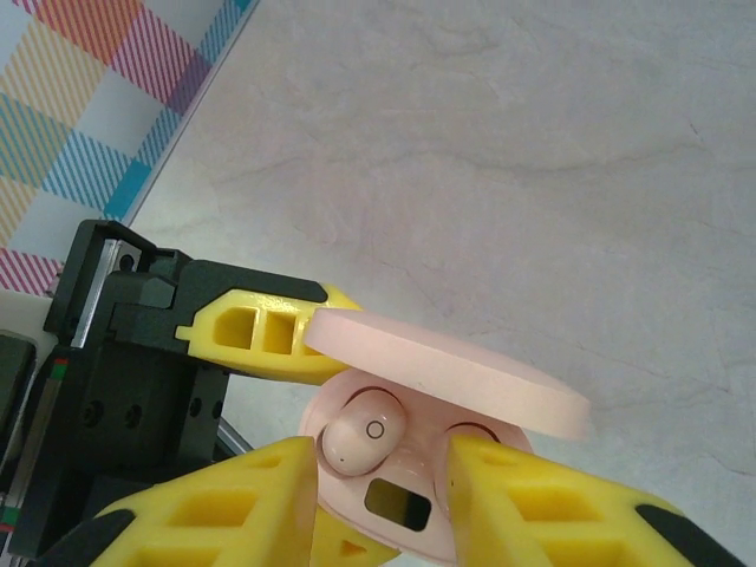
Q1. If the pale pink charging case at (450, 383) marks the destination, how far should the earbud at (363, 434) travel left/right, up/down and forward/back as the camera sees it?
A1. 1.5 cm to the right / 1.8 cm up / 2.9 cm back

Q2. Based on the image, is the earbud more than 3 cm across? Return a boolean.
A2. false

